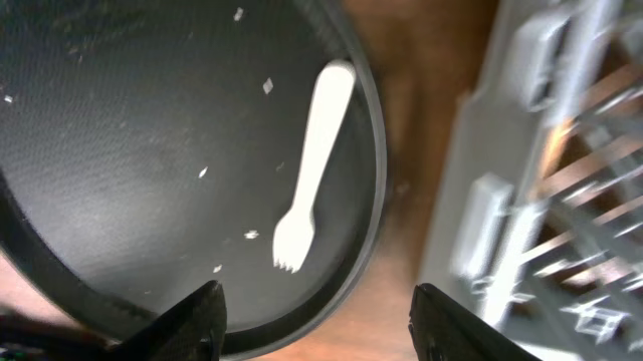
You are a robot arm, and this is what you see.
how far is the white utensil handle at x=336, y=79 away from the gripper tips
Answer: approximately 15.7 cm
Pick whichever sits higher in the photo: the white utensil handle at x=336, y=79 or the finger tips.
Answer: the white utensil handle at x=336, y=79
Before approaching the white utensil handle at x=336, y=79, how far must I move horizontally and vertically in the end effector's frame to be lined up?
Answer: right: 1.1 cm, up: 4.2 cm
